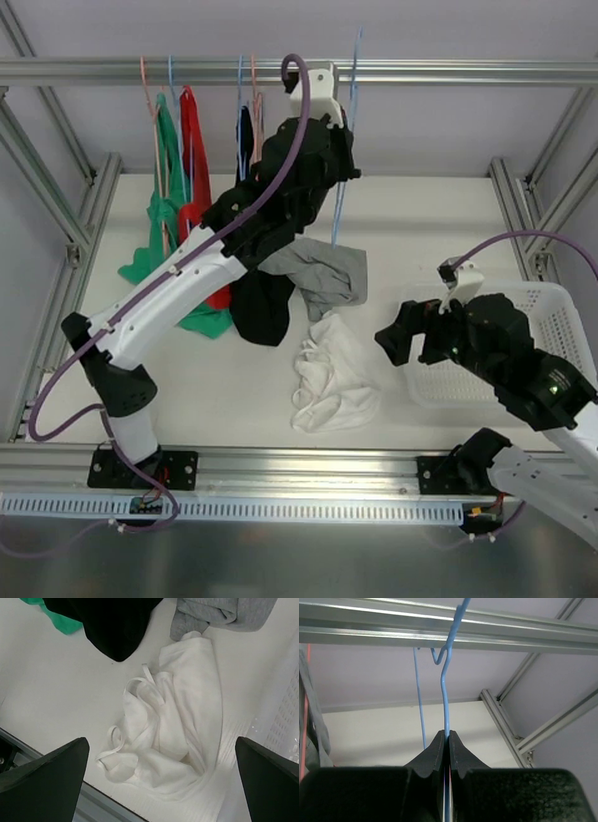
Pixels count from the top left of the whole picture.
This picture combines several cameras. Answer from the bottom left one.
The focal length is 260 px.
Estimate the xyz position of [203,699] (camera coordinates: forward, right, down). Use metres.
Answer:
(0.373, 0.079, -0.015)

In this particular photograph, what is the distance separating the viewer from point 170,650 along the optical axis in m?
0.40

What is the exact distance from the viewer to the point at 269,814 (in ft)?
0.33

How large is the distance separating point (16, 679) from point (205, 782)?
43.2 centimetres

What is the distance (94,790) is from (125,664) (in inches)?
8.51

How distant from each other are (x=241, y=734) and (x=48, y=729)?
13.43 inches

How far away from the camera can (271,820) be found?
0.328 feet

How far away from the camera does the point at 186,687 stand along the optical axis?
382 millimetres

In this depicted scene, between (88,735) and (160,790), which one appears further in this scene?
(88,735)

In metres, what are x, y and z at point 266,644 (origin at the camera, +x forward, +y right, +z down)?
(0.355, 0.165, -0.093)

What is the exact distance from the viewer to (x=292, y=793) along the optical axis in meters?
0.08

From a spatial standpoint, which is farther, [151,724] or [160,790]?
[151,724]

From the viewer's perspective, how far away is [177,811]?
361 mm

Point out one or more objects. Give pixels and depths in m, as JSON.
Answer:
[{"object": "tabletop", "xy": [50, 685], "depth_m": 0.502}, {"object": "black garment", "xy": [103, 599], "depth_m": 0.391}, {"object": "crumpled white garment", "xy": [175, 731], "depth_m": 0.376}]

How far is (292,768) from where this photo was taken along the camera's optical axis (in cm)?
9.4

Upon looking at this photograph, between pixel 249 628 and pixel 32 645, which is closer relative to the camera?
pixel 249 628

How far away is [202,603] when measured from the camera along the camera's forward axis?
366 mm

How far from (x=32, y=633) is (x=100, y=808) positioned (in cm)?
38.2
